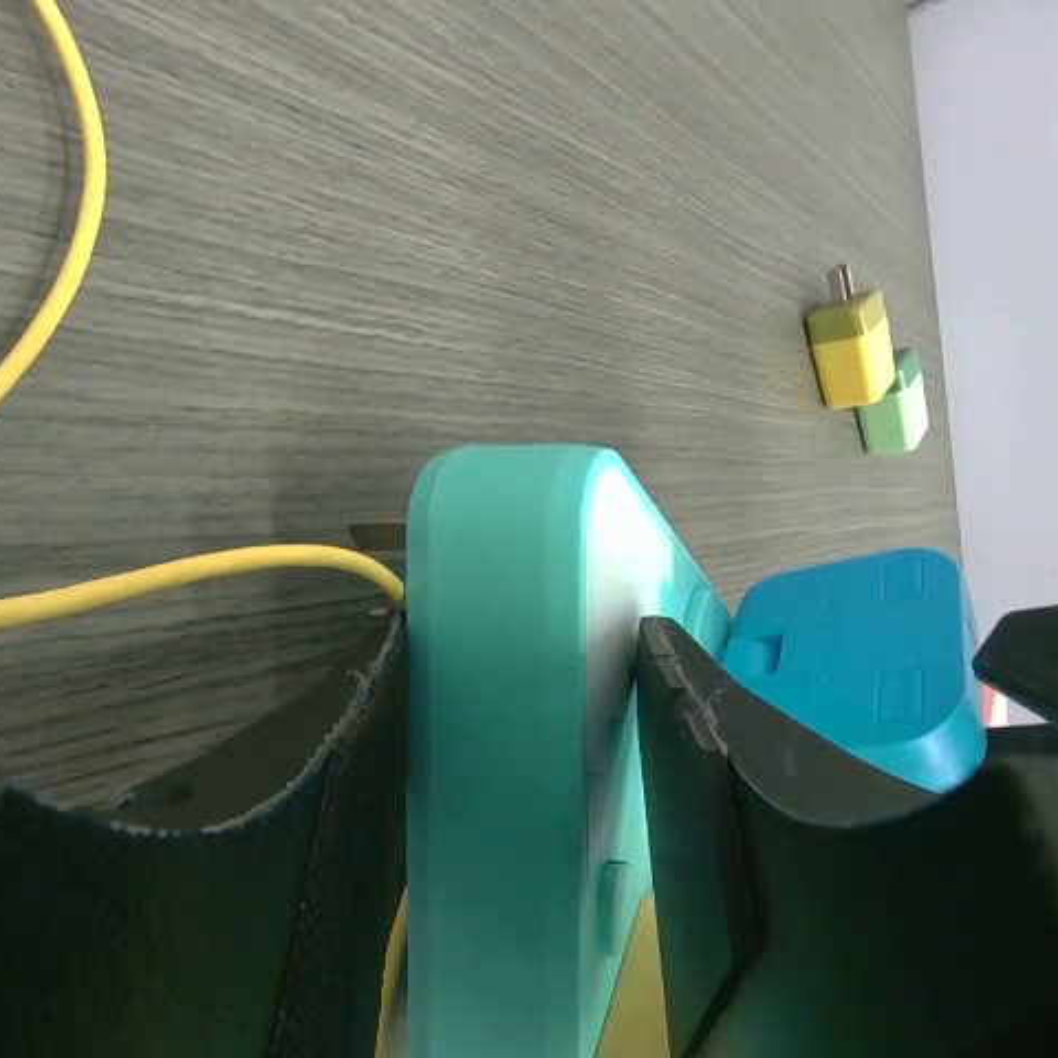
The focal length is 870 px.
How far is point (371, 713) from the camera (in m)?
0.108
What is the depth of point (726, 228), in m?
0.327
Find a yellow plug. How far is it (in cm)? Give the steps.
Pixel: (851, 347)
Endpoints: (835, 269), (865, 404)
Apparent span = √((865 - 835)² + (404 - 269)²) = 138 px
Physical span ≈ 6.1 cm
Depth = focal length × physical span / apparent span = 870 × 6.1 / 138 = 38.5 cm
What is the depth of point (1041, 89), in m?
0.611
